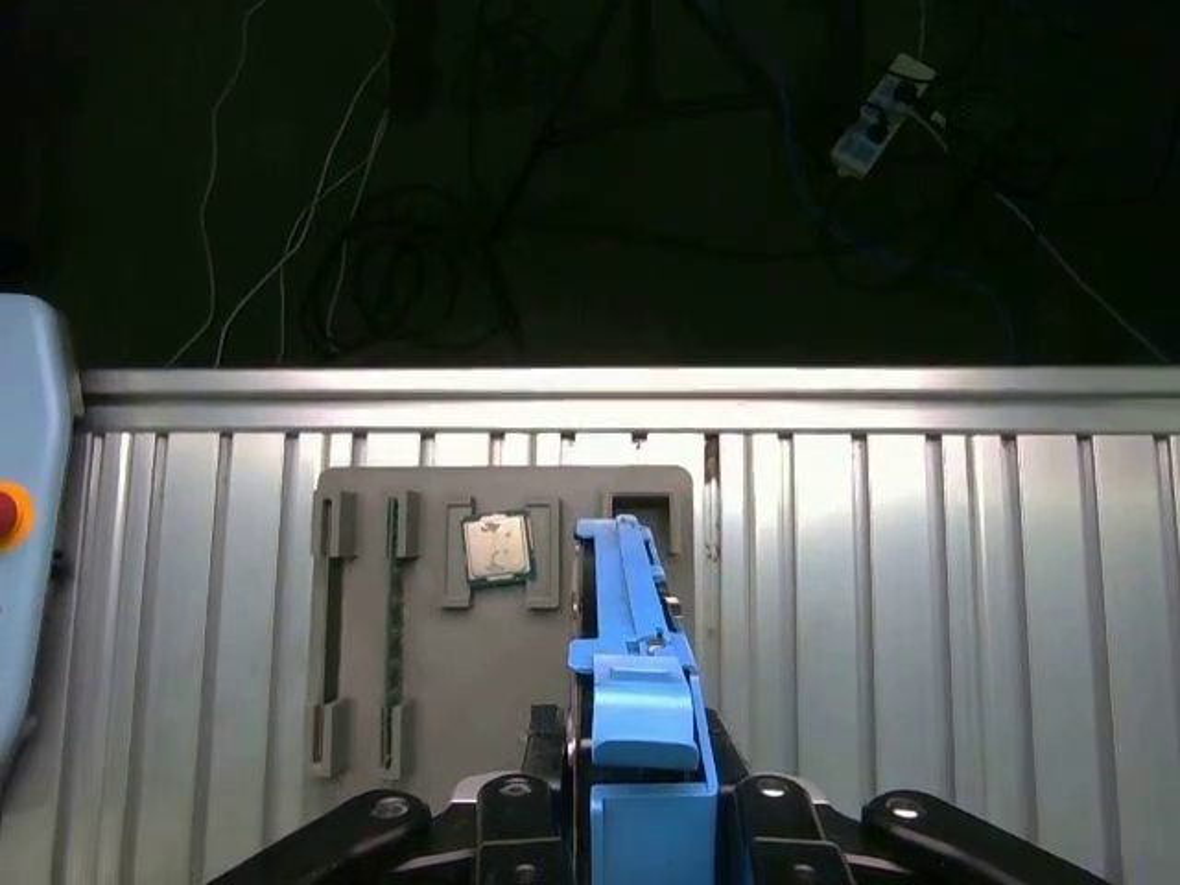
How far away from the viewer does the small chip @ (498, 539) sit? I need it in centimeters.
The depth is 38.2 cm.

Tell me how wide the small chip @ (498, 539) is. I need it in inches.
Around 1.4 in, I'd say.

